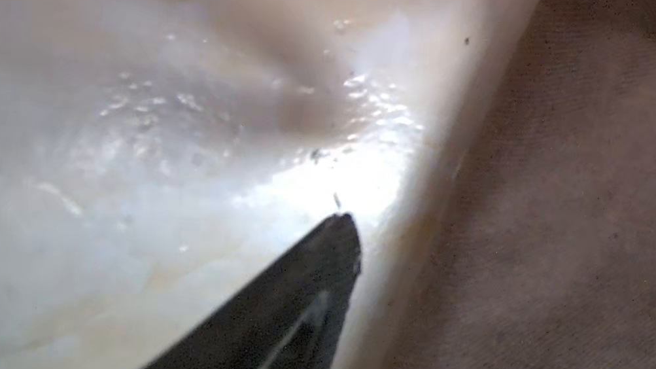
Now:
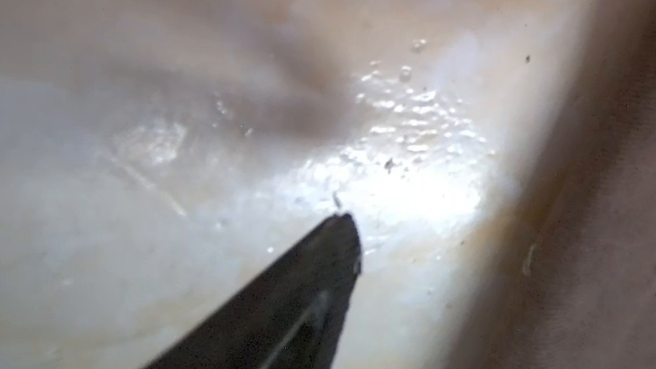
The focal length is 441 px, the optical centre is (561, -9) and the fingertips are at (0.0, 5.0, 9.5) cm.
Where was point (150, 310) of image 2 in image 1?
[44, 318]
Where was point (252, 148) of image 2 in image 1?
[157, 139]
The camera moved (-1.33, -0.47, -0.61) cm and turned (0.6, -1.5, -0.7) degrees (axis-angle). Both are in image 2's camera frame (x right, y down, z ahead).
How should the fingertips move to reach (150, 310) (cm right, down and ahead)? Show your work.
In image 1: (44, 318)
Lens distortion: small
Without the rotation = (44, 318) rotated by (-0.6, 1.5, 0.7) degrees = (63, 309)
Disparity in x = 63 - 150 = -87 px
Pixels from centre = 63 - 561 = -498 px
Depth = (focal length · move right - pixels from centre · move ahead) / disparity = (441 · (-1.33) - (-498) · (-0.61)) / (-87) = (-586.53 - 303.78) / (-87) = -890.31 / (-87) = 10.2 cm
Right of the camera ≈ -9.6 cm
Down from the camera ≈ 6.9 cm
From the fingertips = (right, down, depth) - fingertips = (-9.6, 6.9, 10.2) - (0.0, 5.0, 9.5) = (-9.6, 1.9, 0.7) cm
Between the fingers? no
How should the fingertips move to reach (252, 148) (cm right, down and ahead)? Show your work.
In image 1: (157, 139)
Lens distortion: small
Without the rotation = (157, 139) rotated by (-0.6, 1.5, 0.7) degrees = (175, 136)
Disparity in x = 175 - 252 = -77 px
Pixels from centre = 175 - 561 = -386 px
Depth = (focal length · move right - pixels from centre · move ahead) / disparity = (441 · (-1.33) - (-386) · (-0.61)) / (-77) = (-586.53 - 235.46) / (-77) = -821.99 / (-77) = 10.7 cm
Right of the camera ≈ -7.5 cm
Down from the camera ≈ 3.6 cm
From the fingertips = (right, down, depth) - fingertips = (-7.5, 3.6, 10.7) - (0.0, 5.0, 9.5) = (-7.5, -1.4, 1.2) cm
Between the fingers? no
